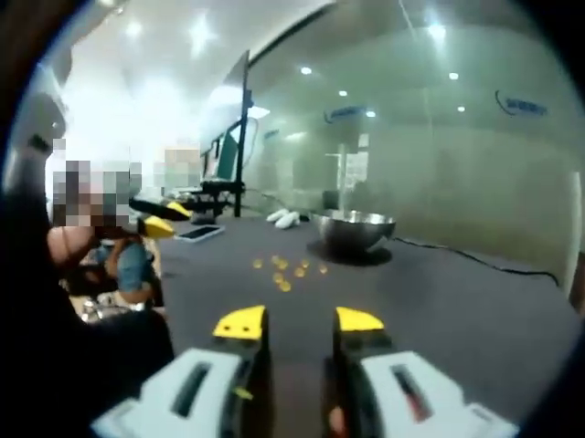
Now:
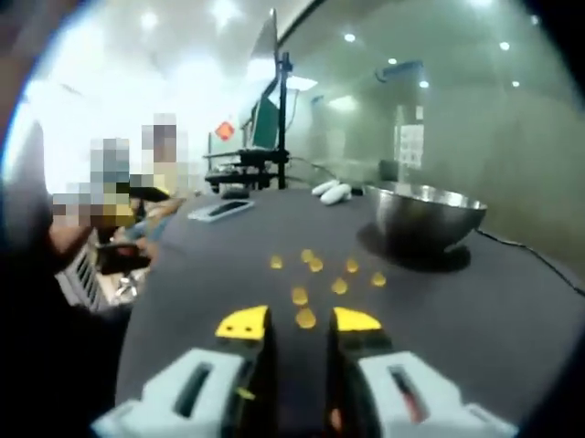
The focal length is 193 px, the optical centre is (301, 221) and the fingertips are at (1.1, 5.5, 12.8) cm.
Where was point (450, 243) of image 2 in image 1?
[369, 247]
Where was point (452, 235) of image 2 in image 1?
[372, 242]
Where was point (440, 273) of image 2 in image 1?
[367, 266]
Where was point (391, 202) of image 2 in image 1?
[329, 224]
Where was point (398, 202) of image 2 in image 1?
[334, 224]
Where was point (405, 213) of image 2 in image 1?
[336, 230]
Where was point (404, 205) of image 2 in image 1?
[337, 226]
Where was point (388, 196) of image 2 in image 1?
[327, 220]
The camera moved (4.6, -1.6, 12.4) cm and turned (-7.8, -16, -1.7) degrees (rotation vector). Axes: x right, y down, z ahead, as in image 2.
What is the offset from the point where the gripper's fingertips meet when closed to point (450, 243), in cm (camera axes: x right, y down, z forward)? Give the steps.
Same point in image 1: (369, 247)
Lens distortion: too large to triangulate
Depth ≈ 17.8 cm
Right of the camera ≈ 17.7 cm
Down from the camera ≈ 2.6 cm
From the fingertips = (right, down, depth) - fingertips = (17.7, 2.6, 17.8) - (1.1, 5.5, 12.8) = (16.6, -2.9, 5.0) cm
If I closed now, would that point be between the fingertips? no
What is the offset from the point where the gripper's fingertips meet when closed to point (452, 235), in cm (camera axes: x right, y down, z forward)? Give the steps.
Same point in image 1: (372, 242)
Lens distortion: too large to triangulate
Depth ≈ 16.9 cm
Right of the camera ≈ 17.3 cm
Down from the camera ≈ 1.7 cm
From the fingertips = (right, down, depth) - fingertips = (17.3, 1.7, 16.9) - (1.1, 5.5, 12.8) = (16.2, -3.8, 4.1) cm
If I closed now, would that point be between the fingertips? no
